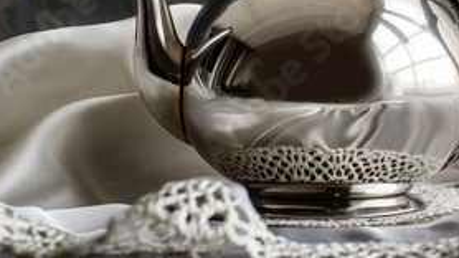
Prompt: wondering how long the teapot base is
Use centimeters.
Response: 8.8 cm.

